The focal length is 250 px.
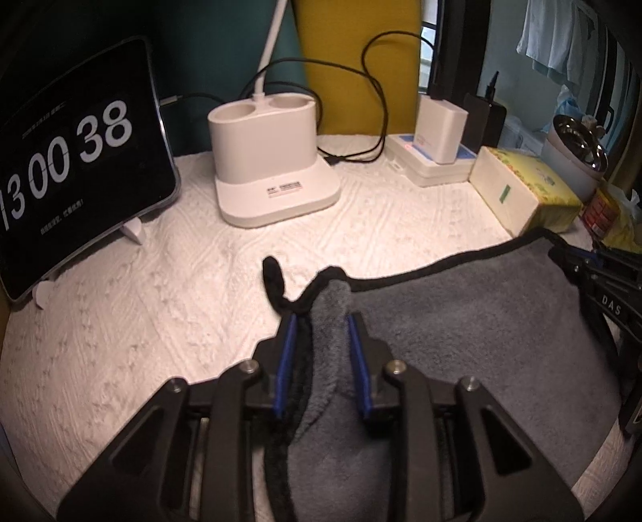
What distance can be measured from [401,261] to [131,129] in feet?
0.80

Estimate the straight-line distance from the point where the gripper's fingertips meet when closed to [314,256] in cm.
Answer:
4.6

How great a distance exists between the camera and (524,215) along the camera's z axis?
0.15 meters

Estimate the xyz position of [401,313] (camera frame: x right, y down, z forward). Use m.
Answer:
(0.045, 0.029, 0.126)

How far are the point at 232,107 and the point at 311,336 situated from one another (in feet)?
0.61

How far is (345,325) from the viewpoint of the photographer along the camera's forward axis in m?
0.11

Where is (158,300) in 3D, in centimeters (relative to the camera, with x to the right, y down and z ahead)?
(-10.5, 2.7, 13.3)

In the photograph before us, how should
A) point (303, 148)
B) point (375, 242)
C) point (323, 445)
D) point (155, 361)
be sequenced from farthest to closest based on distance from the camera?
point (303, 148)
point (375, 242)
point (155, 361)
point (323, 445)

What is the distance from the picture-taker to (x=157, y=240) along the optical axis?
166 mm

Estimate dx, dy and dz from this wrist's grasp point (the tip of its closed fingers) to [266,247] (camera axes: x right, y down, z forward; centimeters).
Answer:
(-3.6, -4.3, 3.2)

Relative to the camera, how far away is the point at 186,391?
0.06 meters

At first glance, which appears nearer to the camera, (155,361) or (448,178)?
(155,361)

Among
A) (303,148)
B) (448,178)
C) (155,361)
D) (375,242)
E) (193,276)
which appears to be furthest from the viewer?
(448,178)

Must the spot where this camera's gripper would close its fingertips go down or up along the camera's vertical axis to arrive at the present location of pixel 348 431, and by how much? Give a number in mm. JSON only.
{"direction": "down", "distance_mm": 41}

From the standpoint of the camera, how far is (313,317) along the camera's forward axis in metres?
0.12

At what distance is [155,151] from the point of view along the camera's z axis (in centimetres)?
15.9

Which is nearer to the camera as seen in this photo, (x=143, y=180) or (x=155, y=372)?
(x=155, y=372)

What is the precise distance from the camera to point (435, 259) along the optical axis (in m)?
0.16

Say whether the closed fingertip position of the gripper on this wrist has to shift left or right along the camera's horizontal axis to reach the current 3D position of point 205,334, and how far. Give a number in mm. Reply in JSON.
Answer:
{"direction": "left", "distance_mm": 64}

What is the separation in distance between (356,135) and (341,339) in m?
0.23

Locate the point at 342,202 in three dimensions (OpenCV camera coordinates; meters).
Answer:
(0.019, -0.046, 0.194)

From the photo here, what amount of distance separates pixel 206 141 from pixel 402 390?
0.938ft

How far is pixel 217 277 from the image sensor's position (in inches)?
5.77

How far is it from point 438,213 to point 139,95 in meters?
0.28

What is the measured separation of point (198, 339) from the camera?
12.0 centimetres

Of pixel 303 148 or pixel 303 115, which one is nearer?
pixel 303 115

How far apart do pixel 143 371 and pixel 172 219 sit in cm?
12.7
